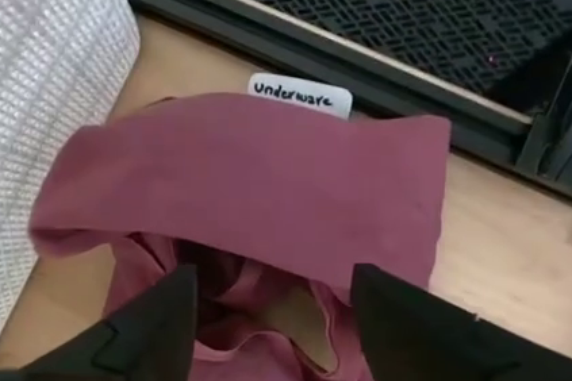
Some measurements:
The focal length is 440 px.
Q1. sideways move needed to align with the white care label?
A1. Right: 38mm.

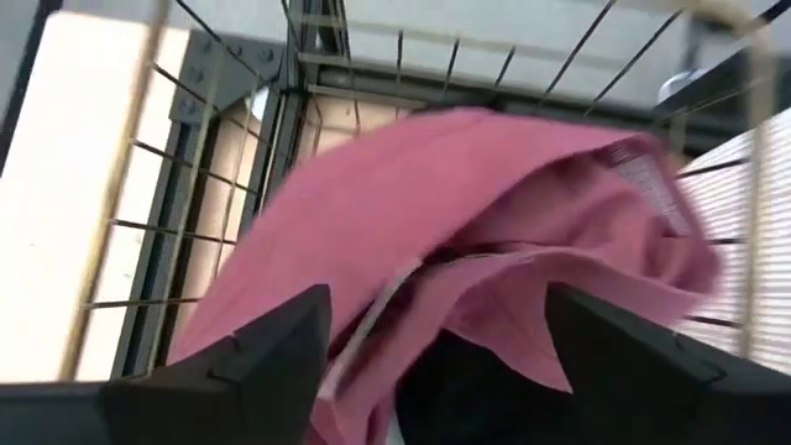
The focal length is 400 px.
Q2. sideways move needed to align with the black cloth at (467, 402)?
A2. Right: 31mm.

